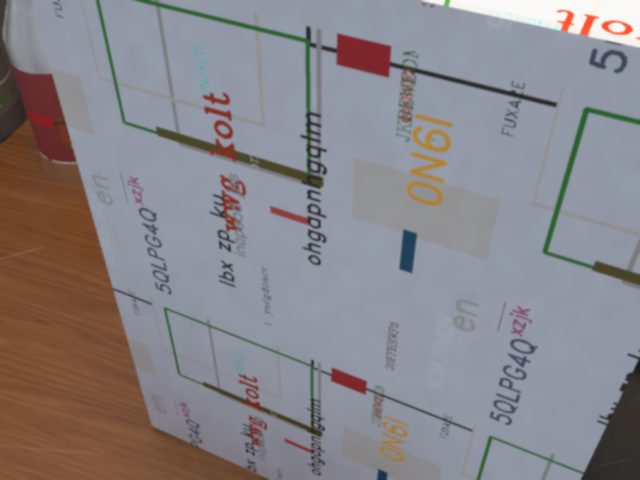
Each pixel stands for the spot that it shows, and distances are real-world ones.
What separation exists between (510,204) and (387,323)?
5.7 centimetres

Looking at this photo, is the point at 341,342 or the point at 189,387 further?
the point at 189,387

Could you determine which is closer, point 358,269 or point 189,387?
point 358,269

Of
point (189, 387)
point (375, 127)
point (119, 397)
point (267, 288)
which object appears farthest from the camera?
point (119, 397)

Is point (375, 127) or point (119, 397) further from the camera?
point (119, 397)

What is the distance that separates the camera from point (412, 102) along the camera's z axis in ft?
0.499

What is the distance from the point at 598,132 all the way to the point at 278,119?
6.9cm

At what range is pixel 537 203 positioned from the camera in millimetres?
154

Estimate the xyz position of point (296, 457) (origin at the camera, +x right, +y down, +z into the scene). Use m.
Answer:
(-0.009, 0.079, 0.273)

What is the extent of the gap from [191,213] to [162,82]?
0.135 feet

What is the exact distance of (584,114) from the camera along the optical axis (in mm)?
137

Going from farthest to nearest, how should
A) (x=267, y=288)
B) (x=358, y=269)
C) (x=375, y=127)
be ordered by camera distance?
(x=267, y=288)
(x=358, y=269)
(x=375, y=127)

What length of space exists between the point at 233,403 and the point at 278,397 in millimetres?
25

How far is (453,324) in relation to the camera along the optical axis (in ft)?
0.621

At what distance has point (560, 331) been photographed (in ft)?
0.572

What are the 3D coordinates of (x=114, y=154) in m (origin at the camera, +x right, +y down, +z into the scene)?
(-0.056, -0.023, 0.207)

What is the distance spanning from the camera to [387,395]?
8.75 inches

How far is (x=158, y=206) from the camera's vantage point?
8.38 inches

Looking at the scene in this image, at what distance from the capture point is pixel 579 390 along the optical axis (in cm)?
18.4

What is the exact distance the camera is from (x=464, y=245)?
0.171 metres

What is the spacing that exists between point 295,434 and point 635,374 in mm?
165

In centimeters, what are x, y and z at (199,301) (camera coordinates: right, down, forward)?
(-3.8, 1.9, 23.5)

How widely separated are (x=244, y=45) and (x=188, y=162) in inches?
1.71
